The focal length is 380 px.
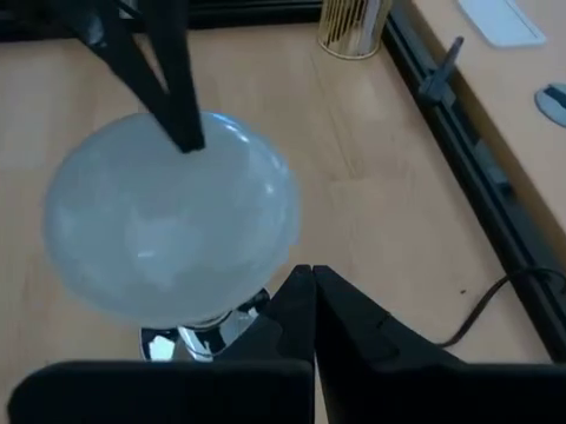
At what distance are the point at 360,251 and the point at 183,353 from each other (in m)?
0.161

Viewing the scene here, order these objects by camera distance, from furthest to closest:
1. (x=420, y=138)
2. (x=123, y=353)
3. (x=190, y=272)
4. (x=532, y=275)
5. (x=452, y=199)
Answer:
(x=420, y=138) > (x=452, y=199) > (x=532, y=275) > (x=123, y=353) > (x=190, y=272)

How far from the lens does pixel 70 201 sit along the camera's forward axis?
0.123 m

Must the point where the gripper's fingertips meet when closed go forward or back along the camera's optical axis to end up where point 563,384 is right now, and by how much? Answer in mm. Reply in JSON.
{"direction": "back", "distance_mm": 73}

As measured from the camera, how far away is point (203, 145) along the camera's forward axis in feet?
0.419

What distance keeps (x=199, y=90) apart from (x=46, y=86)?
0.161 metres

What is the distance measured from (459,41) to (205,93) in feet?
0.914

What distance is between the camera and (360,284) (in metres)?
0.308

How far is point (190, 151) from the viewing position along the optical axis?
125mm

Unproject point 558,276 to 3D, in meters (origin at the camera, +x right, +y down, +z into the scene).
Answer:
(0.221, 0.052, 0.311)

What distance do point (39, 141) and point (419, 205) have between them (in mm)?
361

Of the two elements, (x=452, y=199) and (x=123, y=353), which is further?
(x=452, y=199)

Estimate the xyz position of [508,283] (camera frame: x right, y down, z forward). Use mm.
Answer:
(186, 59, 319)

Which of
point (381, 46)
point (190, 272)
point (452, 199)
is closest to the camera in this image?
point (190, 272)

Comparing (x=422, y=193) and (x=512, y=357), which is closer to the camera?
(x=512, y=357)

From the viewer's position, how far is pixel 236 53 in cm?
44.9

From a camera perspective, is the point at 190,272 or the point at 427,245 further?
the point at 427,245

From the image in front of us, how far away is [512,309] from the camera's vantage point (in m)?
0.307

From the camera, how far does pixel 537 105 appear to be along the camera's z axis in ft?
1.436

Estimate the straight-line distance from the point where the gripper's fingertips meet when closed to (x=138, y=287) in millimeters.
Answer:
54

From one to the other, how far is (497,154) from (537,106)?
0.301 ft

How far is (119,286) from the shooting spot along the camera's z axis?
118 millimetres

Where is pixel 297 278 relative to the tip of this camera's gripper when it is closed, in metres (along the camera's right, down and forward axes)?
(-0.004, -0.003, -0.013)

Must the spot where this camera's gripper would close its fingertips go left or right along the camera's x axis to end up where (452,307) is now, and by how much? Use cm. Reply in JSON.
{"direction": "right", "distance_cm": 12.5}

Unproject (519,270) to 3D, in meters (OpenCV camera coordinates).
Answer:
(0.191, 0.047, 0.313)

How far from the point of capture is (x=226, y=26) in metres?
0.473

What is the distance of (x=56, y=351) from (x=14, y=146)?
206mm
